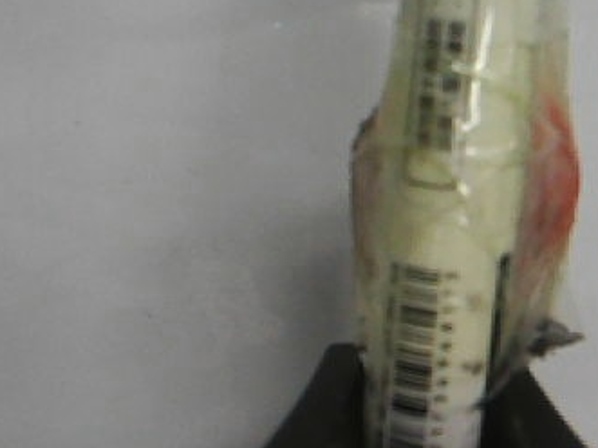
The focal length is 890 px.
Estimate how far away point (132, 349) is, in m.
0.161
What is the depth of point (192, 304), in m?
0.161
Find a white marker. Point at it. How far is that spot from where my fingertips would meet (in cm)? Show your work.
Where the fingertips would meet: at (420, 410), depth ≈ 11.6 cm
White marker: at (445, 147), depth ≈ 8.7 cm
Ahead = object depth - fingertip depth = 8.7 - 11.6 = -2.9 cm
Right of the fingertips ≈ 0.3 cm
Down from the fingertips ≈ -3.4 cm
Straight-line distance = sqrt(ahead^2 + right^2 + down^2) = sqrt((-2.9)^2 + 0.3^2 + (-3.4)^2) = 4.5 cm
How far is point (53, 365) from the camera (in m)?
0.158
